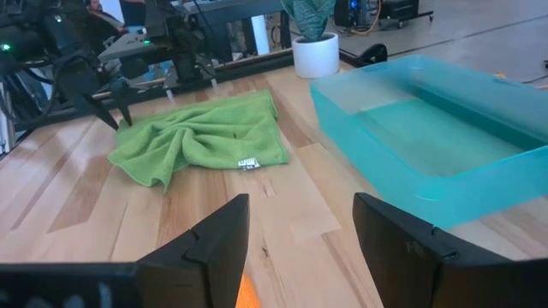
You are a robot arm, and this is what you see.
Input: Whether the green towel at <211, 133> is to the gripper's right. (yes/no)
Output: No
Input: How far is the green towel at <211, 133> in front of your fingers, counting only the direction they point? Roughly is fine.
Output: Along where the gripper points, the separation between its tips and the green towel at <211, 133> is 13 inches.
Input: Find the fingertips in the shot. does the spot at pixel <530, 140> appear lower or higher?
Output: In the shot, the spot at pixel <530, 140> appears higher than the fingertips.
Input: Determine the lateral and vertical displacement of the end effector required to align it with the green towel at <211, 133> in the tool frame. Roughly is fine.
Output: The alignment correction needed for the green towel at <211, 133> in the tool frame is 4 inches left and 3 inches down.
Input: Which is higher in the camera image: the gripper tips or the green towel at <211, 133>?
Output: In the camera image, the green towel at <211, 133> appears higher than the gripper tips.
